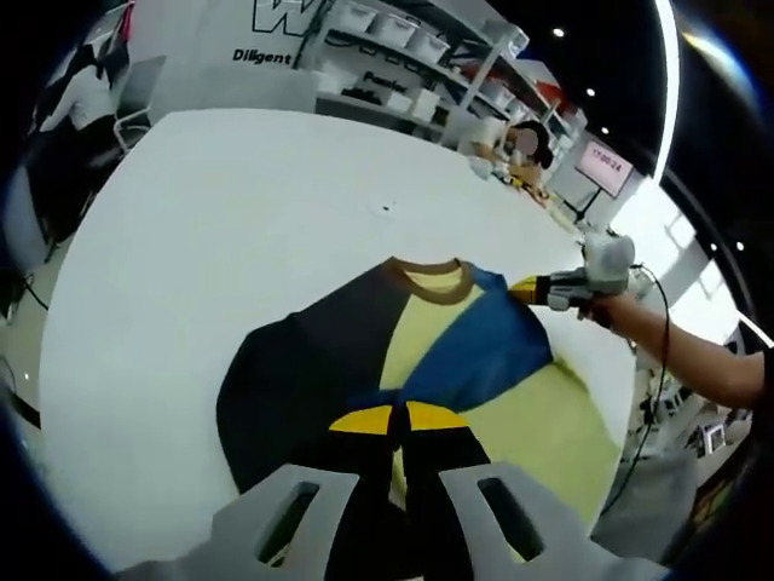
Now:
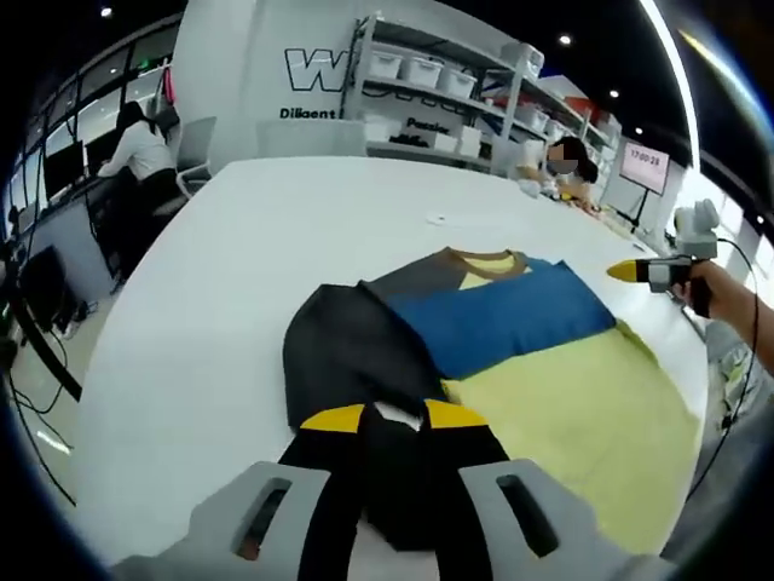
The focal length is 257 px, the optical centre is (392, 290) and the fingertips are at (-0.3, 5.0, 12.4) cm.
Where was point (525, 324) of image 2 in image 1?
[468, 365]
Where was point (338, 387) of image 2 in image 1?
[277, 446]
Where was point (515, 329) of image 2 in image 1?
[458, 372]
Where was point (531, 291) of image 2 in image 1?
[477, 320]
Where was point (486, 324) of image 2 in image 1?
[429, 366]
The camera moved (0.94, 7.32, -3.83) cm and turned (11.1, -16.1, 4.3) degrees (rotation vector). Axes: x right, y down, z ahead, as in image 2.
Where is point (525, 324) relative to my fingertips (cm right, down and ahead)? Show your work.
Match in image 1: (468, 365)
Lens distortion: small
Corrected for the turn = (468, 365) rotated by (-11.1, 16.1, -4.3) degrees = (577, 429)
Parallax in y = 429 - 324 = 105 px
Pixels from centre = 429 - 290 = 139 px
Depth = (focal length * move down - pixels from centre * move ahead) / parallax = (257 * 7.32 - 139 * (-3.83)) / 105 = (1881.24 - (-532.37)) / 105 = 2413.61 / 105 = 23.0 cm
Right of the camera ≈ 13.2 cm
Down from the camera ≈ 3.4 cm
From the fingertips = (right, down, depth) - fingertips = (13.2, 3.4, 23.0) - (-0.3, 5.0, 12.4) = (13.5, -1.6, 10.6) cm
Between the fingers? no
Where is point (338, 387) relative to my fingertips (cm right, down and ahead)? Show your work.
Match in image 1: (277, 446)
Lens distortion: too large to triangulate
Depth by eye ≈ 14.4 cm
Right of the camera ≈ -3.3 cm
Down from the camera ≈ 5.8 cm
From the fingertips = (right, down, depth) - fingertips = (-3.3, 5.8, 14.4) - (-0.3, 5.0, 12.4) = (-3.0, 0.8, 2.0) cm
Between the fingers? no
